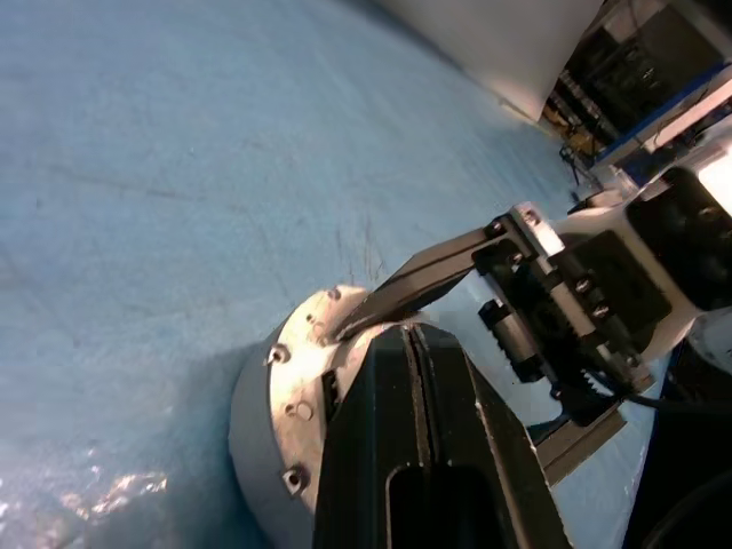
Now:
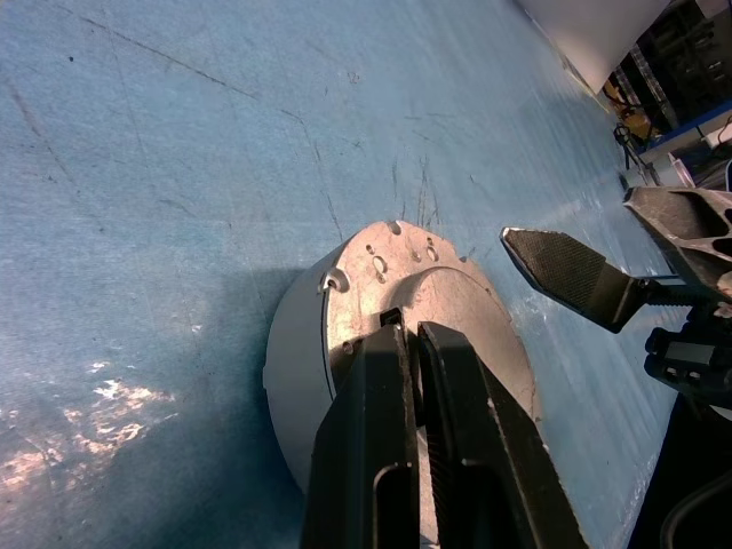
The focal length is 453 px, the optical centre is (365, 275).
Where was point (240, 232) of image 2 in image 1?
[199, 320]
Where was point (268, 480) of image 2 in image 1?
[245, 531]
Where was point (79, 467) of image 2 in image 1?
[78, 542]
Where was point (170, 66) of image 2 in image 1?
[124, 192]
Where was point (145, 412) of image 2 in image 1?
[131, 487]
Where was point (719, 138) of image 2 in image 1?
[656, 144]
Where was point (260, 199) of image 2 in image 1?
[214, 288]
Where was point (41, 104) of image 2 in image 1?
[19, 248]
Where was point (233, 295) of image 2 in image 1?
[198, 375]
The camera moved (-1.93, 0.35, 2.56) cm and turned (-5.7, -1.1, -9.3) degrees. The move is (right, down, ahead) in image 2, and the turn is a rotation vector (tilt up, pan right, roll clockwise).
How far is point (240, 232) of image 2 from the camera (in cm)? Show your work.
In image 1: (199, 320)
Lens distortion: small
Without the rotation = (199, 320) rotated by (5.7, 1.1, 9.3) degrees = (208, 248)
Parallax in x = 208 − 240 = -32 px
Pixels from centre = 208 − 365 = -157 px
Depth = (focal length × move right − pixels from centre × move ahead) / parallax = (453 × (-1.93) − (-157) × 2.56) / (-32) = (-874.29 − (-401.92)) / (-32) = -472.37 / (-32) = 14.8 cm
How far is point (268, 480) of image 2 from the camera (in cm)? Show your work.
In image 1: (245, 531)
Lens distortion: small
Without the rotation = (245, 531) rotated by (5.7, 1.1, 9.3) degrees = (225, 453)
Parallax in x = 225 − 268 = -43 px
Pixels from centre = 225 − 365 = -140 px
Depth = (focal length × move right − pixels from centre × move ahead) / parallax = (453 × (-1.93) − (-140) × 2.56) / (-43) = (-874.29 − (-358.4)) / (-43) = -515.89 / (-43) = 12.0 cm
